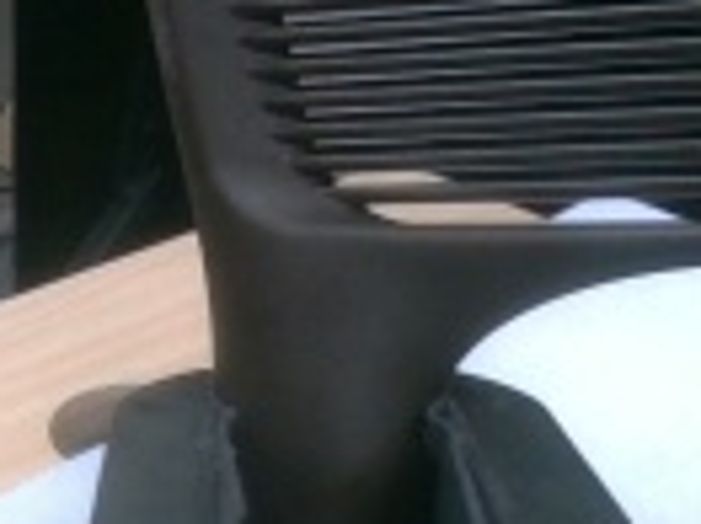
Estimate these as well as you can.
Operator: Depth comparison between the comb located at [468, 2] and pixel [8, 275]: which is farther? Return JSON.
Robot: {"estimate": "pixel [8, 275]"}
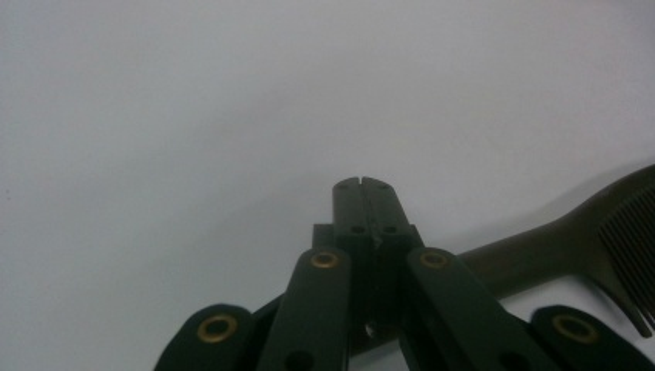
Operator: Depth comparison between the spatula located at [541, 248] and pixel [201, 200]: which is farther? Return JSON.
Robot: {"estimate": "pixel [201, 200]"}
